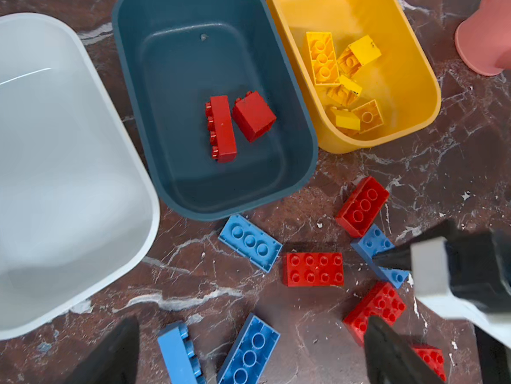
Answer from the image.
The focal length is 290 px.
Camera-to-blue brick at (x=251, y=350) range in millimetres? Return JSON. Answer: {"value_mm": 276}
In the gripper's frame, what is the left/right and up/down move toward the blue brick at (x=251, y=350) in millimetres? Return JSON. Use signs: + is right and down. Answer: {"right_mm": 2, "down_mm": 181}
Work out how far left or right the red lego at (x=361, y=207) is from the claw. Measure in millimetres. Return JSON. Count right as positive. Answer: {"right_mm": 133}
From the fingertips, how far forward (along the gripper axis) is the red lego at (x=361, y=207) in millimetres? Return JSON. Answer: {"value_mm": 224}
